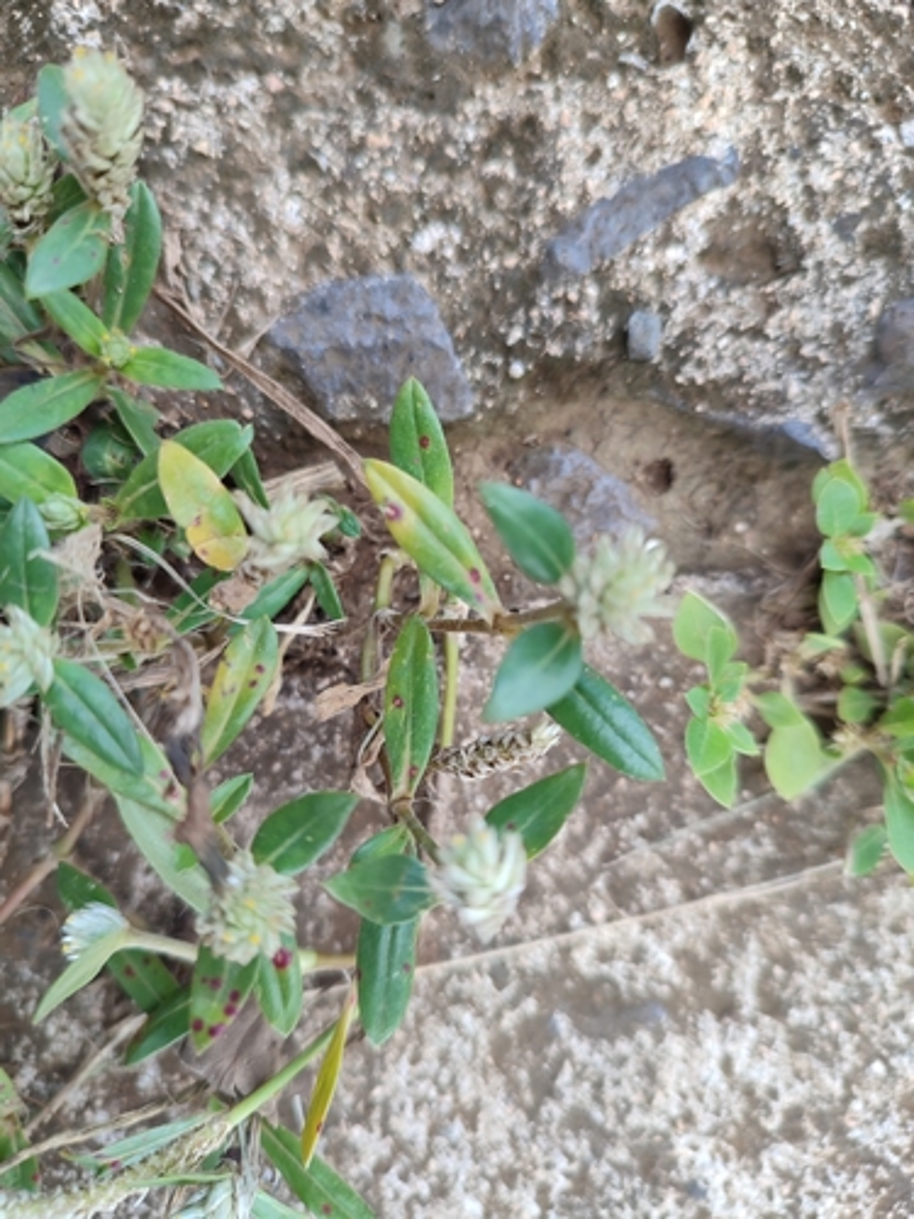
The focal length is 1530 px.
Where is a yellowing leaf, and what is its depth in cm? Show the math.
Position in the image: (327, 1081)
Endpoints: (303, 1164), (354, 988)
Span in the image = √((354 − 303)² + (1164 − 988)²) = 183 px
True span ≈ 3.7 cm
Depth = focal length × true span ÷ span in the image = 1530 × 3.7 ÷ 183 = 30.9 cm
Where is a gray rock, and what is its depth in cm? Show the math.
Position in the image: (371, 347)
Endpoints: (276, 323), (469, 383)
Span in the image = √((469 − 276)² + (383 − 323)²) = 202 px
True span ≈ 4.4 cm
Depth = focal length × true span ÷ span in the image = 1530 × 4.4 ÷ 202 = 33.3 cm
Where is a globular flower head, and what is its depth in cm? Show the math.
Position in the image: (101, 127)
Endpoints: (93, 52), (115, 218)
Span in the image = √((115 − 93)² + (218 − 52)²) = 167 px
True span ≈ 2.8 cm
Depth = focal length × true span ÷ span in the image = 1530 × 2.8 ÷ 167 = 25.7 cm
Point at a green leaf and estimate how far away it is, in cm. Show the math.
Position in the image: (410, 708)
Endpoints: (405, 796), (415, 618)
Span in the image = √((415 − 405)² + (796 − 618)²) = 178 px
True span ≈ 3.5 cm
Depth = focal length × true span ÷ span in the image = 1530 × 3.5 ÷ 178 = 30.1 cm
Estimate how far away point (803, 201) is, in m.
0.33
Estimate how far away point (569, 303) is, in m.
0.33
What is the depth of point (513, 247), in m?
0.33
